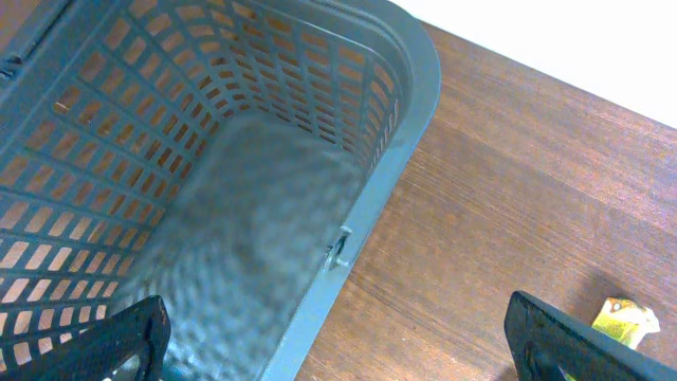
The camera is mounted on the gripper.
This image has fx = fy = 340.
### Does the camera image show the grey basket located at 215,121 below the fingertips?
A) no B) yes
A) no

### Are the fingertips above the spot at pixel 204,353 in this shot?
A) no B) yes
B) yes

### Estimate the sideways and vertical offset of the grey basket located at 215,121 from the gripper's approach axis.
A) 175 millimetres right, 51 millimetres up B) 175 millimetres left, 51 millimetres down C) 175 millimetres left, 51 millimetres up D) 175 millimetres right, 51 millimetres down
B) 175 millimetres left, 51 millimetres down

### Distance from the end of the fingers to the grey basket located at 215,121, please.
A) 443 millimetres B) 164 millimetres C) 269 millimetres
A) 443 millimetres

